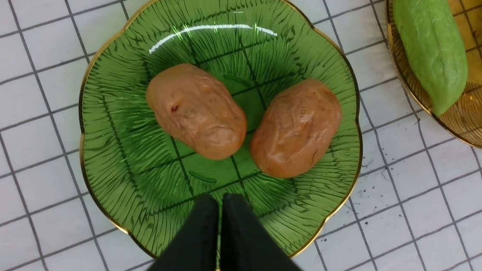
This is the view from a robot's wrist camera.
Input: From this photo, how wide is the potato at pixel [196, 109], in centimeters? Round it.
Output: My estimate is 6 centimeters.
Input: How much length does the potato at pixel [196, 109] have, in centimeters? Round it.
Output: It's about 9 centimeters long.
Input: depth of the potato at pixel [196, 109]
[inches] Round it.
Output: Looks like 12 inches.
